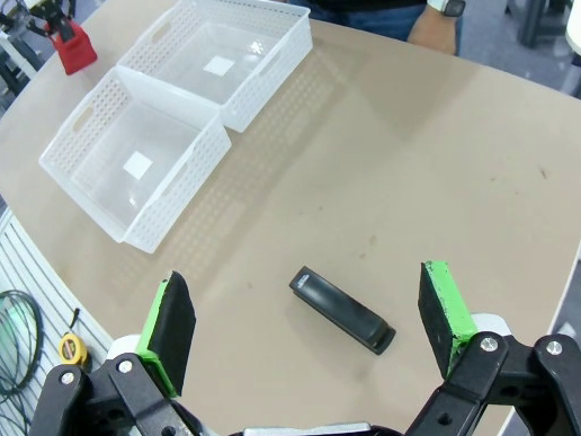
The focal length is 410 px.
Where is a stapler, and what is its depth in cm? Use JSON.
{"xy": [339, 309], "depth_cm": 39.0}
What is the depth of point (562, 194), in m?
0.445
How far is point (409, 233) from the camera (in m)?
0.457
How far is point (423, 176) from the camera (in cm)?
49.1
